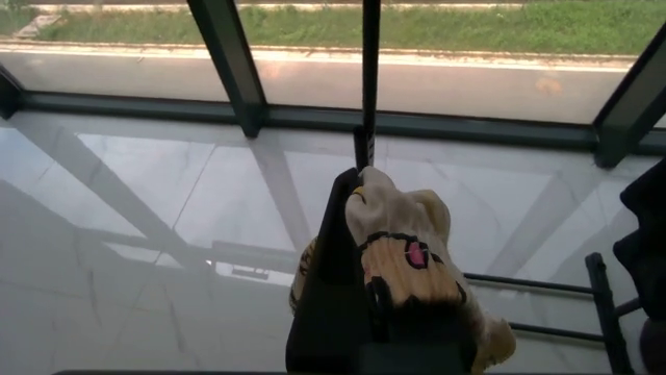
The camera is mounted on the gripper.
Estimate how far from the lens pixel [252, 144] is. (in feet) 4.2 ft
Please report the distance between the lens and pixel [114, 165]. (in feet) 4.2 ft
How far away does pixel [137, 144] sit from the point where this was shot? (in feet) 4.3 ft
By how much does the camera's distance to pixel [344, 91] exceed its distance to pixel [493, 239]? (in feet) 0.7 ft
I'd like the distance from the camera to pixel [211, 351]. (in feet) 3.0 ft
